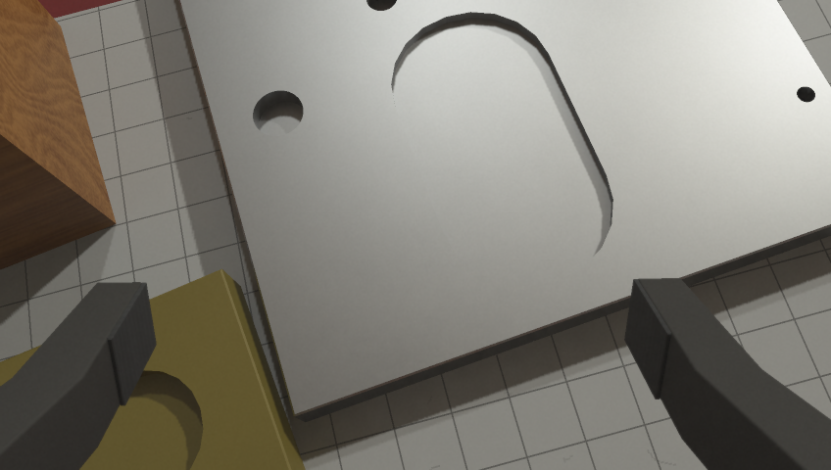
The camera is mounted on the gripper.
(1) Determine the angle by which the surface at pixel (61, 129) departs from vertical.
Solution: approximately 0°
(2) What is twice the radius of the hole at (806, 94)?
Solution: approximately 0.2in
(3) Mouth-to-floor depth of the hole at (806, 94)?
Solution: approximately 0.2in
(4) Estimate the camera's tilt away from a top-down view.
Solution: approximately 20°
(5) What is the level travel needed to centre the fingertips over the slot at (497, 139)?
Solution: approximately 2.7in
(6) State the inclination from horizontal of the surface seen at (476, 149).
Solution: approximately 0°
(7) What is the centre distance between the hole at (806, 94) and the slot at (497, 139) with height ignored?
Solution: approximately 3.4in
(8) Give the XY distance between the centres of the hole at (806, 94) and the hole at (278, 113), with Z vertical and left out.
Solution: approximately 5.8in
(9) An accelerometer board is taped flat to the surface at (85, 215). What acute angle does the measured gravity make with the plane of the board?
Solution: approximately 0°
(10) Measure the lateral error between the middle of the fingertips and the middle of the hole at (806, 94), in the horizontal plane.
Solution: approximately 5.2in
